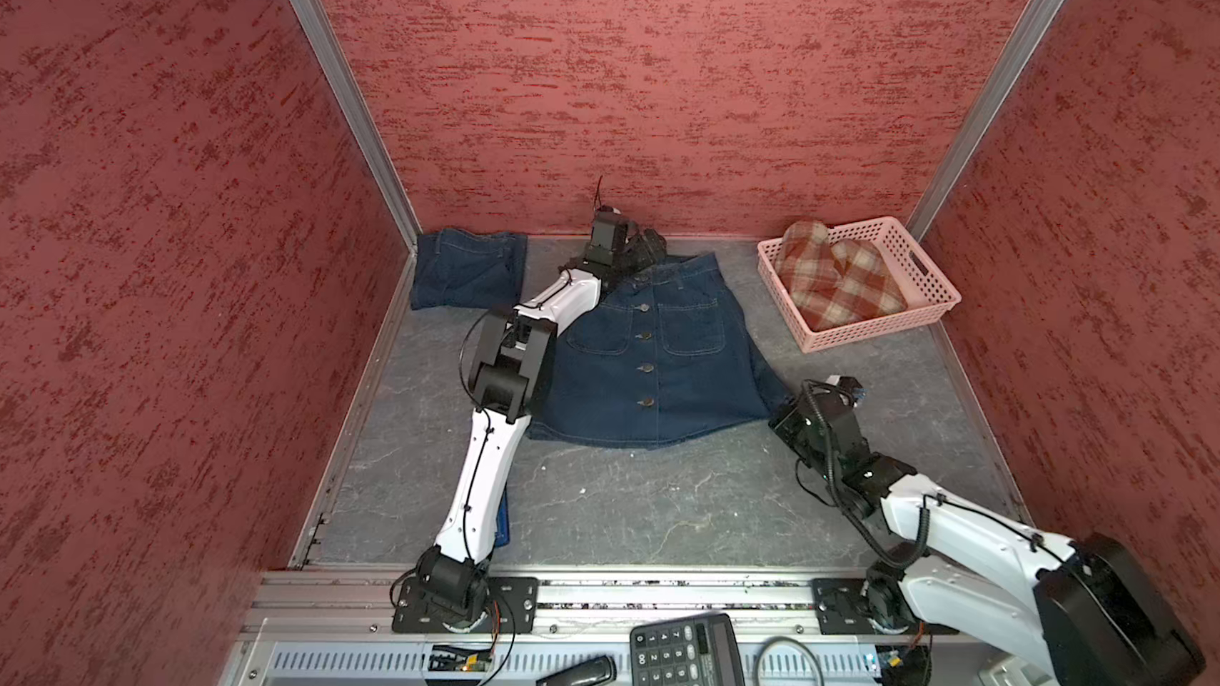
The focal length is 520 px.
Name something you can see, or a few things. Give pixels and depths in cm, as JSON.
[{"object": "red cloth in basket", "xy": [829, 283], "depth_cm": 107.1}]
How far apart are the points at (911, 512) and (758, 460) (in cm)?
34.2
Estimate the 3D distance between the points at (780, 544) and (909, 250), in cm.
69.7
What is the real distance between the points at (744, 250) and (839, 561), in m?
0.670
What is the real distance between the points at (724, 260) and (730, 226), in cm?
9.5
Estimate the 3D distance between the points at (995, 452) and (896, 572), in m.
0.477
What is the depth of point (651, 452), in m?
0.902
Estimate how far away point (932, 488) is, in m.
0.588
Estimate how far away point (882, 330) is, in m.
1.047
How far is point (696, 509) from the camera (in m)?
0.845
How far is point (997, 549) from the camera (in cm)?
48.8
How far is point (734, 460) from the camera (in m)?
0.901
